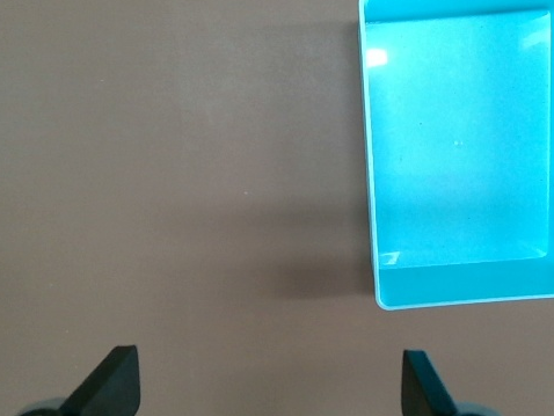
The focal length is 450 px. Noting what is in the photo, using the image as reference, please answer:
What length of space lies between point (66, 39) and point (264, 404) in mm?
521

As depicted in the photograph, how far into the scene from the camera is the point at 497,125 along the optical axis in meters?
0.52

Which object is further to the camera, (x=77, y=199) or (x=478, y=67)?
(x=77, y=199)

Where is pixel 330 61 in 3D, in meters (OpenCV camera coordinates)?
(0.063, -0.171, 0.518)

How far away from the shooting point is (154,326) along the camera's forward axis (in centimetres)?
59.5

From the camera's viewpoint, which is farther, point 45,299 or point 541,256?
point 45,299

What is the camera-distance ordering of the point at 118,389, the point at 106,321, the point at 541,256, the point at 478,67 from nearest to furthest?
the point at 118,389, the point at 478,67, the point at 541,256, the point at 106,321

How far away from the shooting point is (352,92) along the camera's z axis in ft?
1.71

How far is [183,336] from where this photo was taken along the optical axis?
23.41 inches

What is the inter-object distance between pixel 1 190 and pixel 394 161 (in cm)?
48.8

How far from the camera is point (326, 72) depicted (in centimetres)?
52.0

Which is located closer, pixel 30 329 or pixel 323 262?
pixel 323 262

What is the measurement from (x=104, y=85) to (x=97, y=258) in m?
0.22

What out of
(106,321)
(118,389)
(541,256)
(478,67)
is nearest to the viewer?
(118,389)

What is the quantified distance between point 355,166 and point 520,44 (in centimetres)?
23.8

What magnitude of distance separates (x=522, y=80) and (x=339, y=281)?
32.6 centimetres

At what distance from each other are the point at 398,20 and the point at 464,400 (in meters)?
0.49

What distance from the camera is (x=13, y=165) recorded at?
22.44 inches

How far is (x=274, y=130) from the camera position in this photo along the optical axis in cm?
53.8

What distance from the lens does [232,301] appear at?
581 millimetres

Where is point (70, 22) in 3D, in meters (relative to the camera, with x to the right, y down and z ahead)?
(-0.242, -0.218, 0.533)

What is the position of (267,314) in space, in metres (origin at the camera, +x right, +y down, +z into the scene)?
(-0.012, 0.136, 0.580)

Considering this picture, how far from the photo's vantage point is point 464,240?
0.54m
